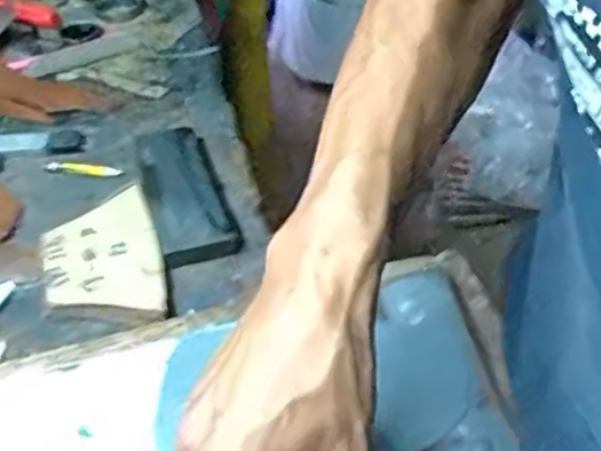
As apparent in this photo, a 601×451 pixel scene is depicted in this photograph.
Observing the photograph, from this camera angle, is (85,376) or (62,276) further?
(62,276)

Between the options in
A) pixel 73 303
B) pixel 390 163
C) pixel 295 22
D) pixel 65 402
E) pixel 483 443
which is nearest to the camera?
pixel 390 163

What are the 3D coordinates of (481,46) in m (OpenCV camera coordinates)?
(0.092, -0.091, 0.388)

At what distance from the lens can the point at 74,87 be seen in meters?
0.775

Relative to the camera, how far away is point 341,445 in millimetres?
319

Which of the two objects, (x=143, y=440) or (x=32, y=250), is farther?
(x=32, y=250)

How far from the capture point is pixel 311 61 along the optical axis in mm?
2215

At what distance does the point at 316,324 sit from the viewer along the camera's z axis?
0.321m

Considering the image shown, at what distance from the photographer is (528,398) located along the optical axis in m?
0.399

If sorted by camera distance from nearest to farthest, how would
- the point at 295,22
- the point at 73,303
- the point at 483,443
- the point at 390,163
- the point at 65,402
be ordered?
the point at 390,163, the point at 483,443, the point at 65,402, the point at 73,303, the point at 295,22

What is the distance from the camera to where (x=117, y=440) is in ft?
1.445

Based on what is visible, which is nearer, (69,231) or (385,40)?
(385,40)

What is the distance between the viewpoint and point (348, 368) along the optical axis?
12.62 inches

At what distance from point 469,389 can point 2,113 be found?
1.695 ft

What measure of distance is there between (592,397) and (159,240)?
327 mm

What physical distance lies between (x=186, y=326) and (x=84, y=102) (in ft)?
1.154

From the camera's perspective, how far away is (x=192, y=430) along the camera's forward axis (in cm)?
32.7

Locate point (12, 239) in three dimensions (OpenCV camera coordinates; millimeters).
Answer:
(-205, 8, 587)

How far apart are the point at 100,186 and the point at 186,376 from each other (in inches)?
8.84

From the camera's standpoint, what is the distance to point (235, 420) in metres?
0.313

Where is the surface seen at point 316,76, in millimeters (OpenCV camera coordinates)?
(46, -425, 2208)

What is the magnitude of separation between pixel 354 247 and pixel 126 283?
10.01 inches

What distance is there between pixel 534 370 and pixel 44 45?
0.635 m
